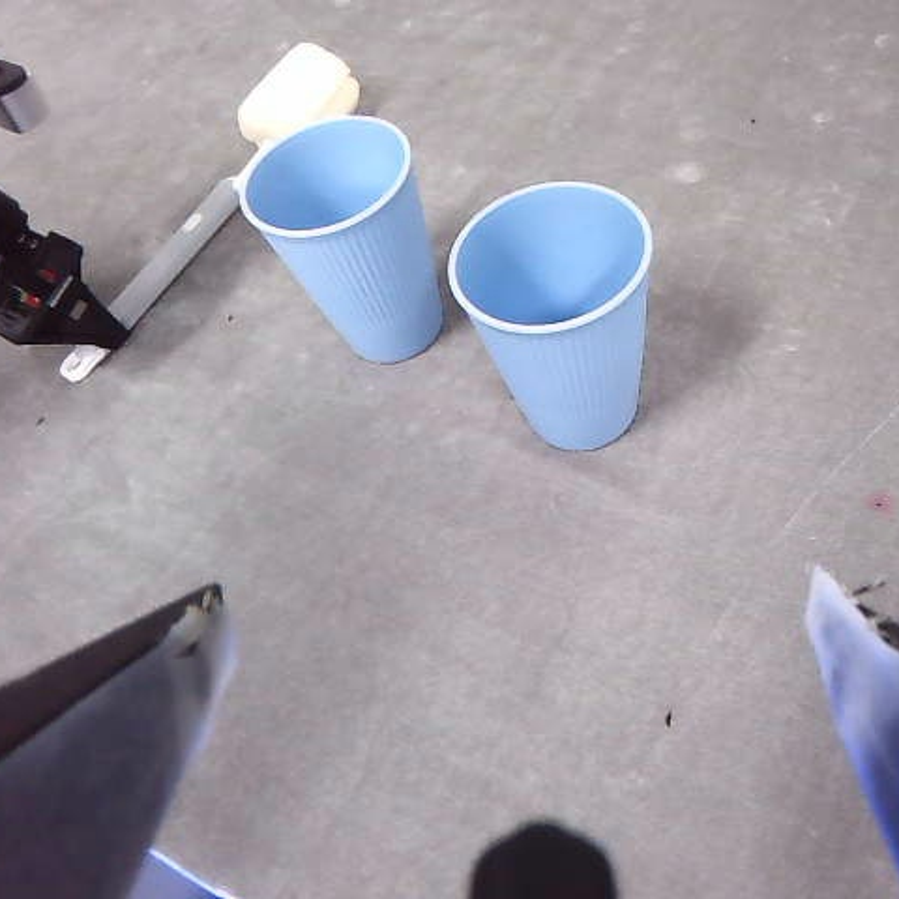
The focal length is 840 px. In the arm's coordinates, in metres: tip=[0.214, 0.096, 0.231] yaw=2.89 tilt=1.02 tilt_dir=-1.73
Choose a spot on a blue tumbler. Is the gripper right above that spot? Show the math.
Blue tumbler: at (330, 191)
Where the gripper would land: (608, 878)
Offset right in the image ≈ -0.122 m
Offset up in the image ≈ 0.301 m
Image right, in the arm's axes = (cos(yaw), sin(yaw)) = (cos(2.89), sin(2.89)) = (-0.969, 0.249)
Image up, in the arm's axes = (-sin(yaw), cos(yaw)) = (-0.249, -0.969)
Move = offset right * image right + offset up * image up = -0.122 * (-0.969, 0.249) + 0.301 * (-0.249, -0.969) = (0.043, -0.322) m
Goal = tip + move = (0.214, 0.096) + (0.043, -0.322) = (0.257, -0.226) m
Distance to move = sqrt(0.043^2 + (-0.322)^2) = 0.325 m
Lined up (within 0.02 m)? 0.325 >= 0.02, so no
